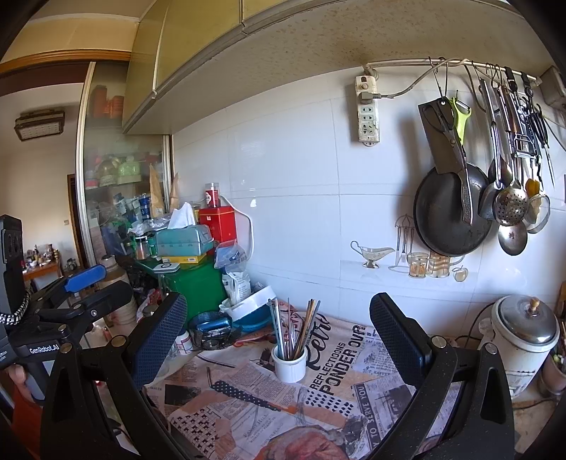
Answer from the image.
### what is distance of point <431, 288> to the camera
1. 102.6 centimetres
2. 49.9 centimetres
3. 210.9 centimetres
2

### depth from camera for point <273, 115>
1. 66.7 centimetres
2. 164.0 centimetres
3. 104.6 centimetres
1

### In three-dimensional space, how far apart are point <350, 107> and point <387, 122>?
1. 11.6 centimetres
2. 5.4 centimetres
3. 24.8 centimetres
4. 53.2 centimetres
1

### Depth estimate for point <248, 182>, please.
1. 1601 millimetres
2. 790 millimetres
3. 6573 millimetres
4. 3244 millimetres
2

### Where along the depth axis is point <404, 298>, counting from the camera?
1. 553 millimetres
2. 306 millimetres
1

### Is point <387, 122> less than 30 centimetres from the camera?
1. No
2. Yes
1

